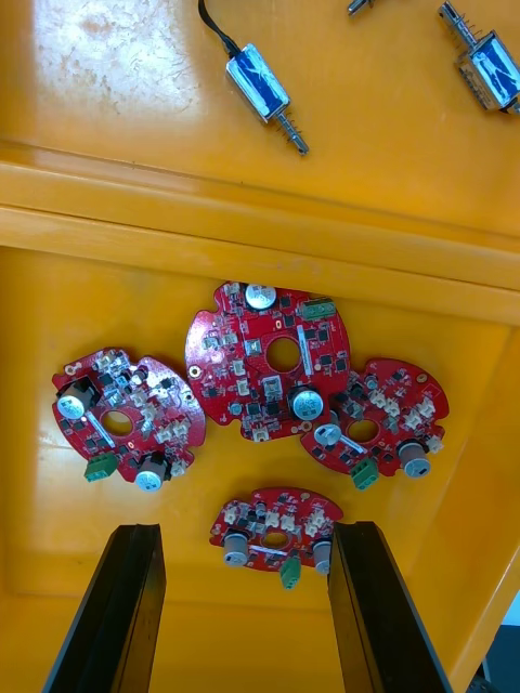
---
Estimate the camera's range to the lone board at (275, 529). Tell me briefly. Roughly 292 millimeters from the viewpoint.
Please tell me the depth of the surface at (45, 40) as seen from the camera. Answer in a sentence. It's roughly 190 millimeters from the lens.
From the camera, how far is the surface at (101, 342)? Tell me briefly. Close to 244 millimeters.
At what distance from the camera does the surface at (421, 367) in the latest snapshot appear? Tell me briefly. Around 261 millimeters.
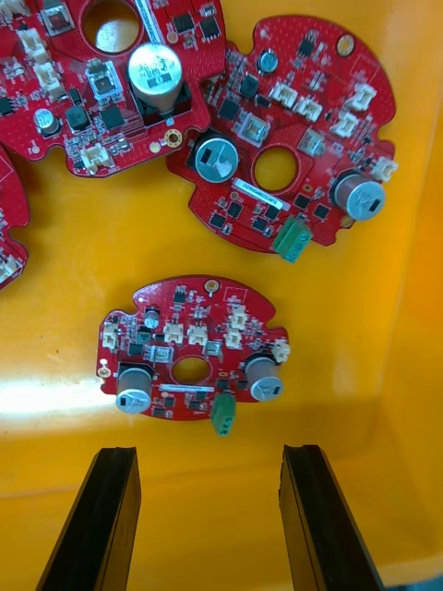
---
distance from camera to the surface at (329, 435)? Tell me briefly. Depth: 227 millimeters.
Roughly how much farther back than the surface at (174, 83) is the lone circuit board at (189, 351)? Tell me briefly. 70 millimeters farther.
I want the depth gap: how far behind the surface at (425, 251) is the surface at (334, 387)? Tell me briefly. by 37 millimeters
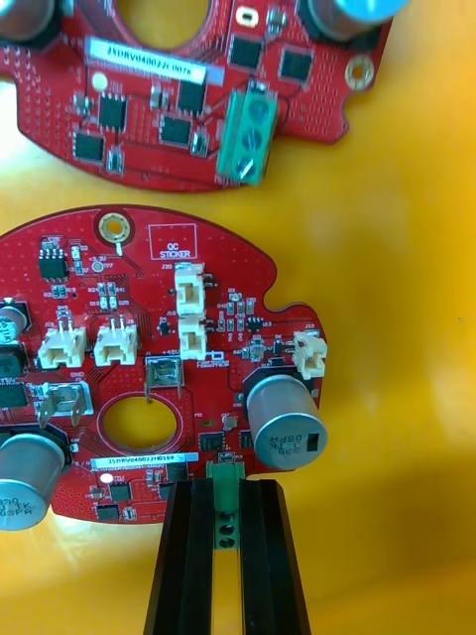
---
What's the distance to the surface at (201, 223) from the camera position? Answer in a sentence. That's 83 millimeters.
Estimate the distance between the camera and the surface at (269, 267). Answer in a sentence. It's roughly 89 millimeters from the lens.
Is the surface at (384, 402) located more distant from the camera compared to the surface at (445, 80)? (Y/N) Y
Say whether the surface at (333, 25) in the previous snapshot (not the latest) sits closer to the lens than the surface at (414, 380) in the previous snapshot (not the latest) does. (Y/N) Y
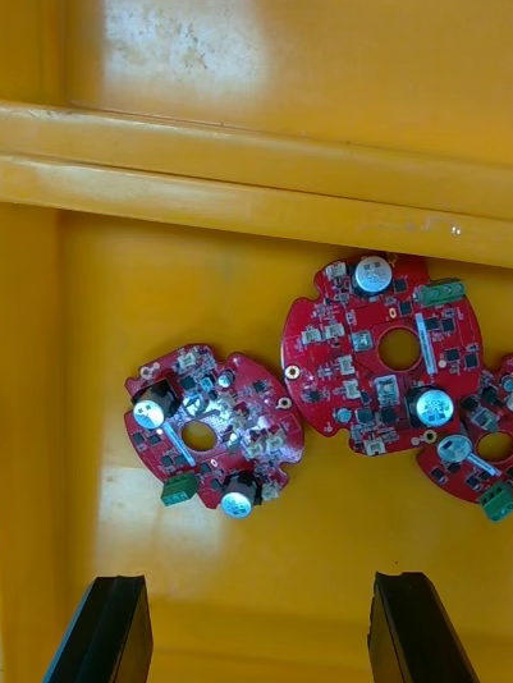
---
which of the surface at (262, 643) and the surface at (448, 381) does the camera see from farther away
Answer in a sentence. The surface at (262, 643) is the more distant one.
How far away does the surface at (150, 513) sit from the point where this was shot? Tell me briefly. 283 millimeters from the camera.
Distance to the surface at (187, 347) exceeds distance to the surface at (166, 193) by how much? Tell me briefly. Estimated 77 millimeters.
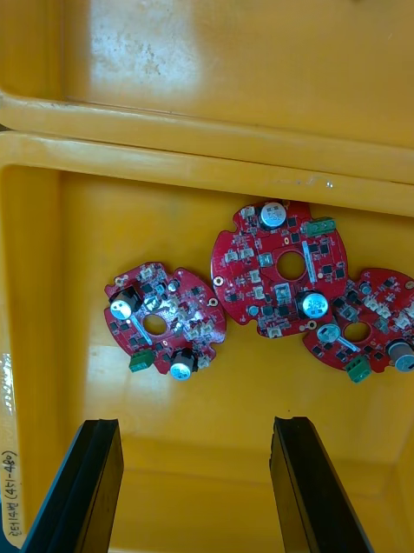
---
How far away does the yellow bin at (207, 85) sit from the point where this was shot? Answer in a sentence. The depth is 206 millimeters.
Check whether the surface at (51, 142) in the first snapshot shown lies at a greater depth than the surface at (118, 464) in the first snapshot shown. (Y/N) N
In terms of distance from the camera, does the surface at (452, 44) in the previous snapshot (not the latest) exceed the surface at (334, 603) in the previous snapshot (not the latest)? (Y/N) N
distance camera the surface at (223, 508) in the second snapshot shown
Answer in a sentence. Its depth is about 206 millimeters.
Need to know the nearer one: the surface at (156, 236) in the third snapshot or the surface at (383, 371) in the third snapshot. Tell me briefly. Going with the surface at (156, 236) in the third snapshot.
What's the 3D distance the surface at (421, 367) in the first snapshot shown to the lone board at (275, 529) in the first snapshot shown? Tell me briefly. Around 147 millimeters, point to point.
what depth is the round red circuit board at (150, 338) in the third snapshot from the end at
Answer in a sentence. The round red circuit board at (150, 338) in the third snapshot from the end sits about 91 millimeters away.
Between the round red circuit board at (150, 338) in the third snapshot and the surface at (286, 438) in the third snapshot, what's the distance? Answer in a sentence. I get 39 millimeters.
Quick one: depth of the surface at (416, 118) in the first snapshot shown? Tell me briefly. Roughly 212 millimeters from the viewpoint.
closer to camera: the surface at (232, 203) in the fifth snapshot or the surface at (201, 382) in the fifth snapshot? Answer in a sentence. The surface at (232, 203) in the fifth snapshot is closer to the camera.
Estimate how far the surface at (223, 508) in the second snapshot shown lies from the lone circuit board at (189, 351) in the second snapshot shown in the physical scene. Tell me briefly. Approximately 102 millimeters.
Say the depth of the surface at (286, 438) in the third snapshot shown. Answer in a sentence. It's 88 millimeters away.
